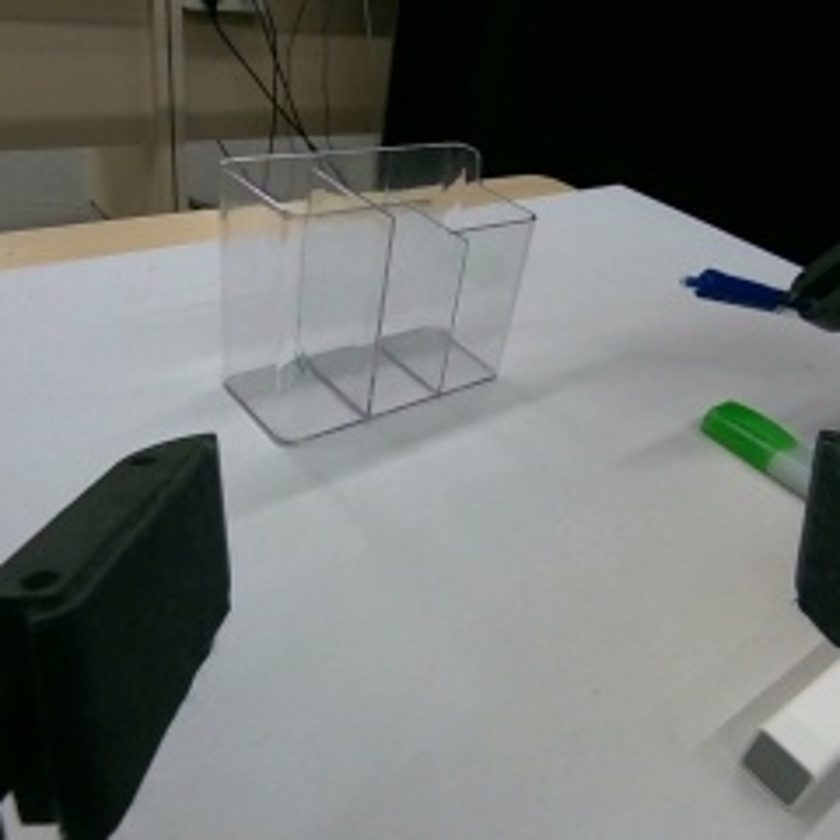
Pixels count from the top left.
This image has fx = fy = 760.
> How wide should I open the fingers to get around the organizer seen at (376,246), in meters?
0.133 m
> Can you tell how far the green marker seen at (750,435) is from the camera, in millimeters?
359 mm
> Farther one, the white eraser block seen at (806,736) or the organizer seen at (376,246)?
The organizer
